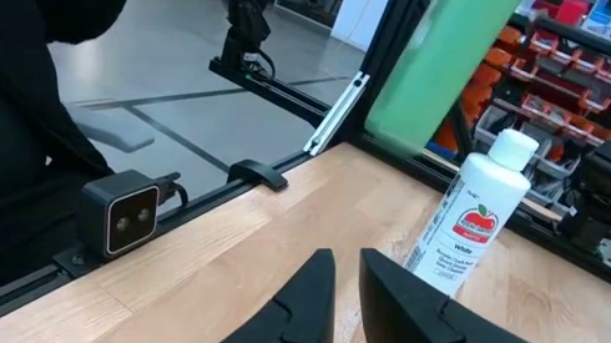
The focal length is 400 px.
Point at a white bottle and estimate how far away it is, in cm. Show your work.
Location: (490, 186)
Opposite edges: (449, 190), (501, 226)
Size in pixels = √((501 - 449)² + (226 - 190)²) = 63 px
Real size ≈ 4.4 cm
Distance from the camera = focal length · real size / size in pixels = 400 · 4.4 / 63 = 27.9 cm
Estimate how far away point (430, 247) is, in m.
0.319
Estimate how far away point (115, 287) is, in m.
0.260
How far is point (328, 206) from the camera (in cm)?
44.7
